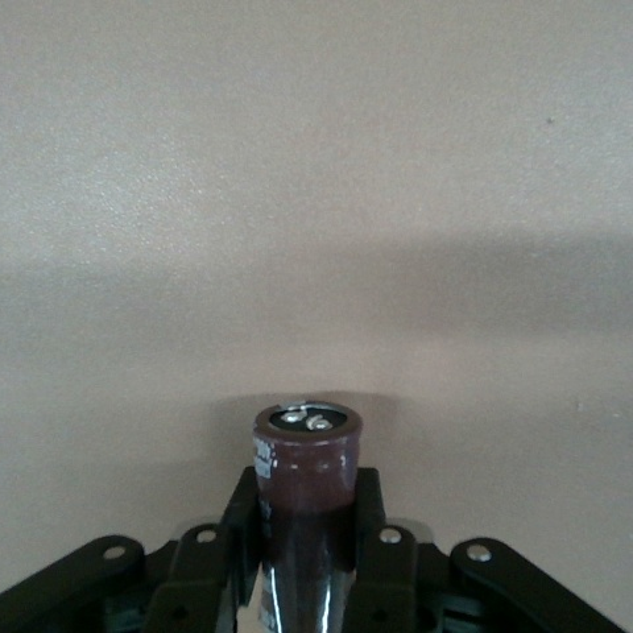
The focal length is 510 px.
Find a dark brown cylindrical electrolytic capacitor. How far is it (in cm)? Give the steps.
Pixel: (306, 441)
Opposite edges: (263, 517), (352, 517)
Size in pixels = 352 − 263 = 89 px
Actual size ≈ 2.3 cm
Depth = focal length × actual size ÷ size in pixels = 510 × 2.3 ÷ 89 = 13.2 cm
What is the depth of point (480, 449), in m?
0.170
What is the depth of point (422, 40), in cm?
15.0
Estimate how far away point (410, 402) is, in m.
0.168
